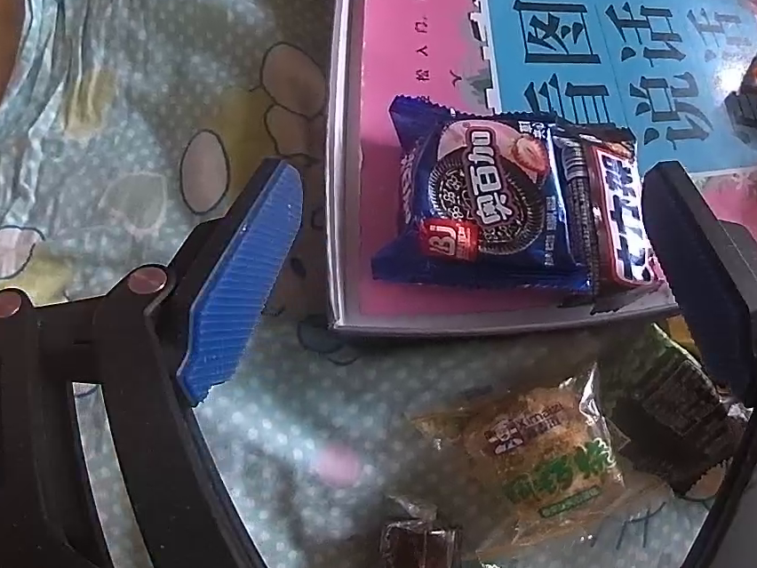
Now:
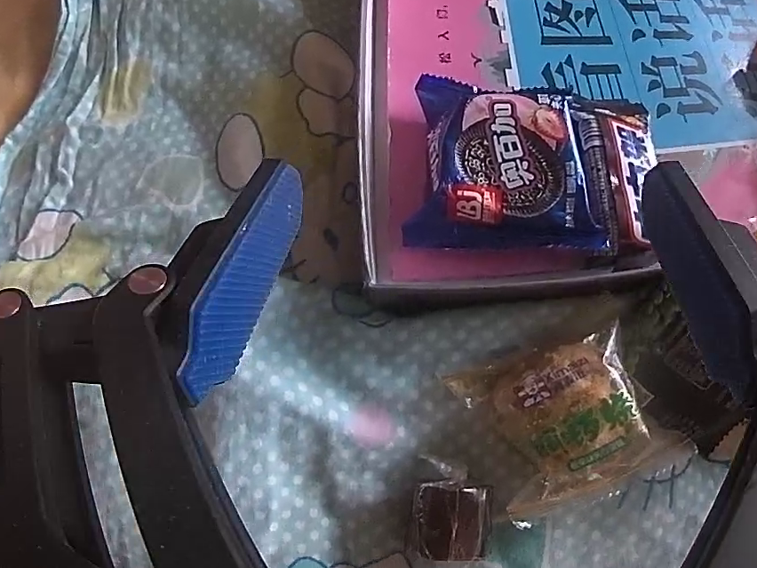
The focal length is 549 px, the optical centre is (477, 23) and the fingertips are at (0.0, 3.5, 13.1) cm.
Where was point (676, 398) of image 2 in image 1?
[653, 443]
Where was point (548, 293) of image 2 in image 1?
[524, 334]
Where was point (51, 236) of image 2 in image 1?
[13, 255]
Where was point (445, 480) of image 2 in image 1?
[413, 520]
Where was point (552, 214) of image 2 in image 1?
[530, 252]
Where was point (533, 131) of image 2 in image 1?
[513, 161]
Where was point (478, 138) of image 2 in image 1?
[454, 168]
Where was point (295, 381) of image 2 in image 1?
[259, 418]
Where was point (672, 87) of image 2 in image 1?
[661, 111]
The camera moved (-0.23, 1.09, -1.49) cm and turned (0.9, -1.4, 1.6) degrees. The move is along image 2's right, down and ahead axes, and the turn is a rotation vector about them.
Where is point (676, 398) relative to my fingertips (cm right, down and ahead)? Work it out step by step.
In image 1: (653, 443)
Lens distortion: too large to triangulate
Depth ≈ 14.8 cm
Right of the camera ≈ 6.9 cm
Down from the camera ≈ 13.0 cm
Offset = (right, down, depth) - fingertips = (6.9, 13.0, 14.8) - (0.0, 3.5, 13.1) = (6.9, 9.5, 1.7) cm
Would the fingertips close on that exact spot? no
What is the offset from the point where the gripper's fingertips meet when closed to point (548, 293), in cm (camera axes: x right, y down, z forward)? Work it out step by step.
In image 1: (524, 334)
Lens distortion: too large to triangulate
Depth ≈ 17.0 cm
Right of the camera ≈ 2.4 cm
Down from the camera ≈ 9.2 cm
Offset = (right, down, depth) - fingertips = (2.4, 9.2, 17.0) - (0.0, 3.5, 13.1) = (2.4, 5.7, 3.9) cm
Would the fingertips close on that exact spot? no
